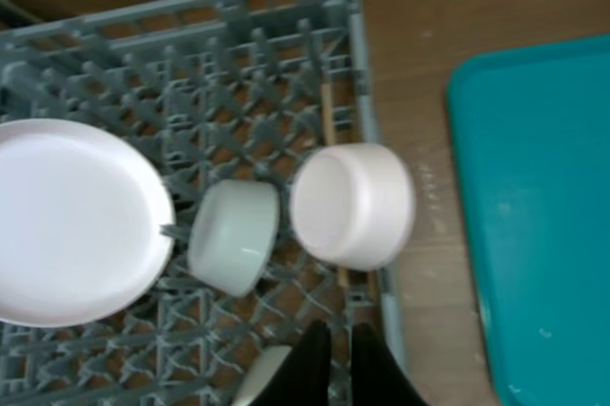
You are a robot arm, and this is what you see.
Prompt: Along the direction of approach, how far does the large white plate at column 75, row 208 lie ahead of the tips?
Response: Around 0.240 m forward.

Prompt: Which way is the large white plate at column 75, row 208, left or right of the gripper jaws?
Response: Left for the large white plate at column 75, row 208.

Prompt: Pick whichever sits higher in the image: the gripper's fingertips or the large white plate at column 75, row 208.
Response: The large white plate at column 75, row 208 is higher in the image.

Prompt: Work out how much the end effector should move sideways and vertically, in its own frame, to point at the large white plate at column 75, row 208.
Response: The gripper should go 0.253 m left and 0.084 m down.

